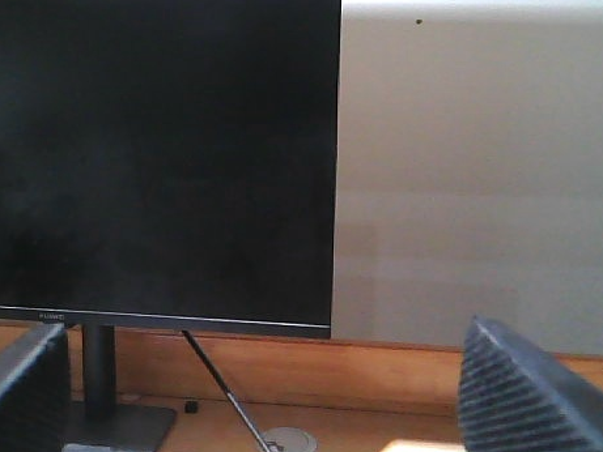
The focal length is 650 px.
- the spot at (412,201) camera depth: 981 mm.
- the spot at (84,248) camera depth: 617 mm.
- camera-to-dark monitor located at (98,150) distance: 600 mm.
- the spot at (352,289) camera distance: 997 mm.
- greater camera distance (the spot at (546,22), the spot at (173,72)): The spot at (546,22).
